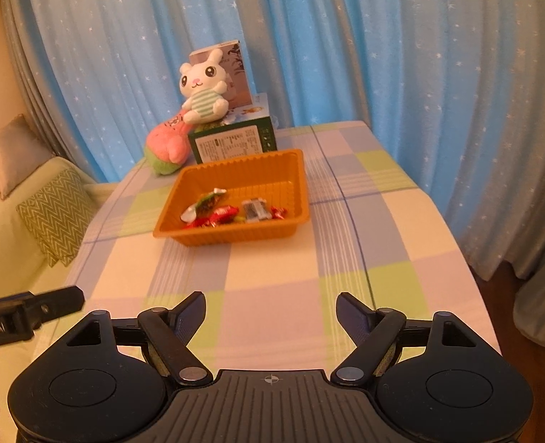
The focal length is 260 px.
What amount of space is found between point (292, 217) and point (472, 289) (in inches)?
13.31

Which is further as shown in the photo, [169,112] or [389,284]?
[169,112]

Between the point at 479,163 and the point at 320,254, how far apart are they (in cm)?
86.2

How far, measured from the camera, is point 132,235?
0.552 meters

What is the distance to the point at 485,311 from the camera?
0.274 metres

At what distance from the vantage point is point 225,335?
34.5cm

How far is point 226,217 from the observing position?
478 mm

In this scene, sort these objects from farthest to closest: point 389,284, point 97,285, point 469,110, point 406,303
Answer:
point 469,110 > point 97,285 > point 389,284 > point 406,303

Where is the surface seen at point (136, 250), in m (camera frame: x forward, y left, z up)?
(0.513, 0.286, -0.060)

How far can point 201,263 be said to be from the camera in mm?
457

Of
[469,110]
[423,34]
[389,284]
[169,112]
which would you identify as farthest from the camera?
[169,112]

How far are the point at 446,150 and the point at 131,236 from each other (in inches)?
40.45

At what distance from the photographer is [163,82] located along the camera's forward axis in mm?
868

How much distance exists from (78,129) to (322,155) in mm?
1360

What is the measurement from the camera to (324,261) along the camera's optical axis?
412 millimetres

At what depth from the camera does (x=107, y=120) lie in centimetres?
109.9

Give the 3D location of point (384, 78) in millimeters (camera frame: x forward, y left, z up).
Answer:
(722, -358, 464)

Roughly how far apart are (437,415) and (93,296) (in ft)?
1.861

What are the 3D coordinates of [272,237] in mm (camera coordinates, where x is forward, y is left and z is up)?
(459, 0, -27)

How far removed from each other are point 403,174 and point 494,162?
0.625 m

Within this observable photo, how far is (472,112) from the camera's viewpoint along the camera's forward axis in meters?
0.681

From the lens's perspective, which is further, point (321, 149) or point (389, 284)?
point (321, 149)
